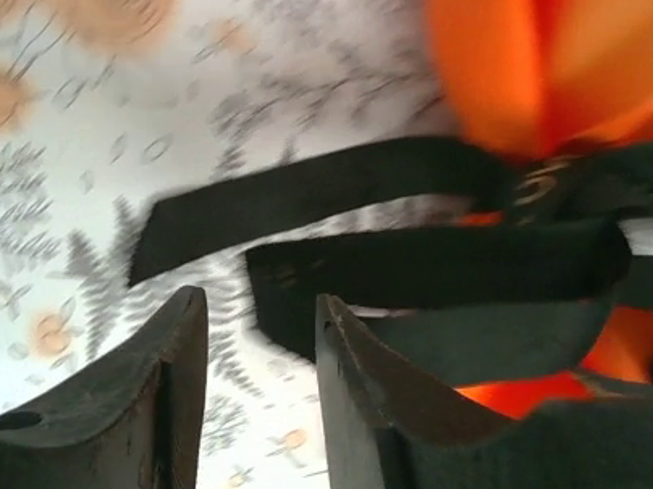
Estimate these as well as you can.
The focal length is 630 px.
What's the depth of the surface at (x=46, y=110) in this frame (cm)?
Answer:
19.8 cm
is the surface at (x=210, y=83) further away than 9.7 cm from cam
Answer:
Yes
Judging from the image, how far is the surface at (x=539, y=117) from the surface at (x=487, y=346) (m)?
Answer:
0.078 m
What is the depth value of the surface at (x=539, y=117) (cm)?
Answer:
21.2 cm
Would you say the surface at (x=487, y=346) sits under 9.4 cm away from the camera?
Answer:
No
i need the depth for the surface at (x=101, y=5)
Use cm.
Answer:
19.9 cm
